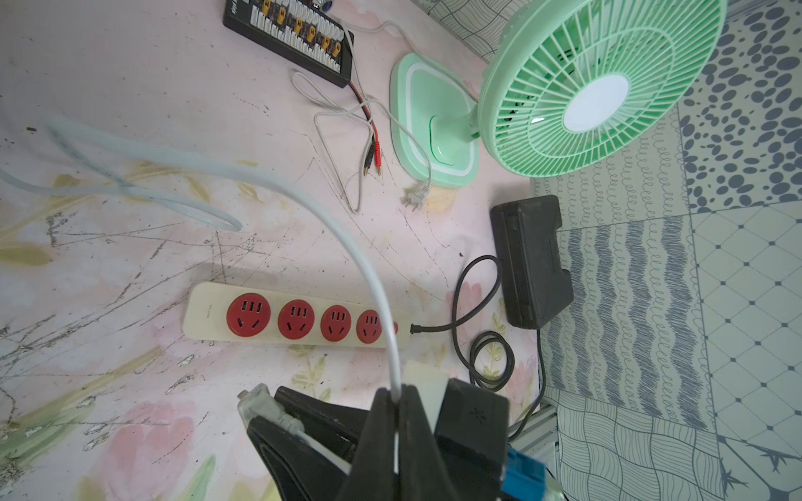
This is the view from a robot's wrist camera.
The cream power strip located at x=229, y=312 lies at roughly 25 centimetres from the camera.
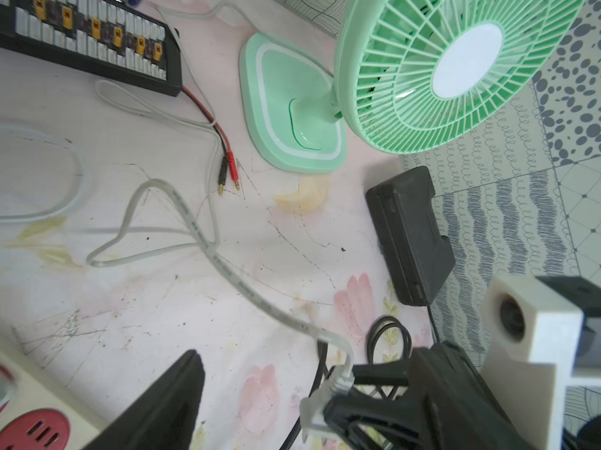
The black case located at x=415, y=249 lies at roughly 47 centimetres from the camera.
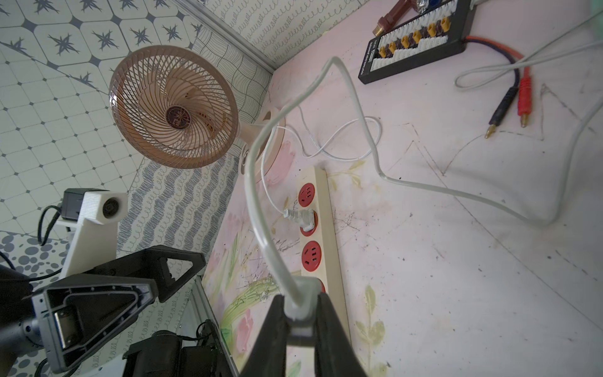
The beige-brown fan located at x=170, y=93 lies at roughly 42 centimetres from the camera.
